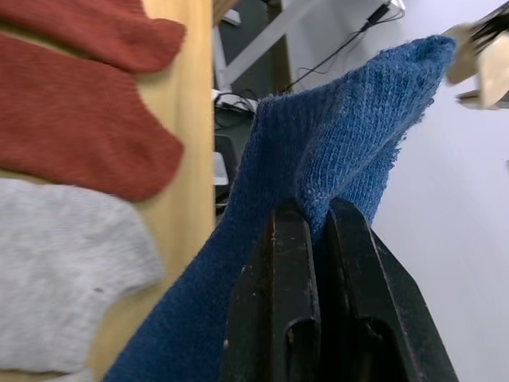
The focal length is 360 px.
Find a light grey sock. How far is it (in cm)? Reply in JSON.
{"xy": [70, 249], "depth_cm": 19.1}
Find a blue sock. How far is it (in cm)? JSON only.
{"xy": [323, 143], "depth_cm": 8.8}
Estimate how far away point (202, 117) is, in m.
0.289
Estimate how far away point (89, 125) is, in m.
0.216
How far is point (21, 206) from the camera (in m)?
0.182
